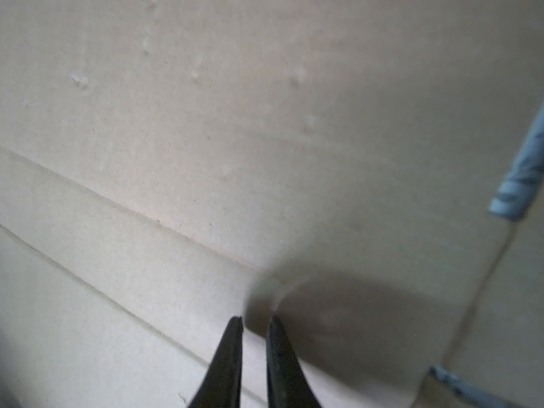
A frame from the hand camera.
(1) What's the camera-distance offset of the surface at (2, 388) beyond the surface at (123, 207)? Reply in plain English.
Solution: Around 6.4cm deeper.
